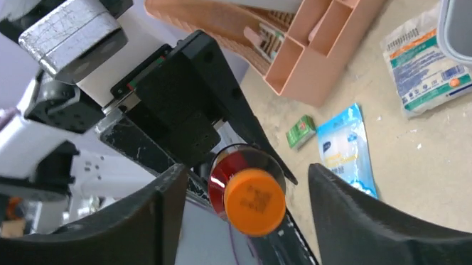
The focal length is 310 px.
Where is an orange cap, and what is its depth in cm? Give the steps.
Location: (254, 195)
Edge pixels: (230, 178), (277, 226)
Size in the image = sqrt((277 - 230)^2 + (226 - 178)^2) = 67 px
True size ≈ 3.0 cm
Distance from the camera = focal length * true size / size in the image = 310 * 3.0 / 67 = 13.9 cm
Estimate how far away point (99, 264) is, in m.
0.07
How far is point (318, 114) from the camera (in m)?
0.53
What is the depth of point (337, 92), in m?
0.51
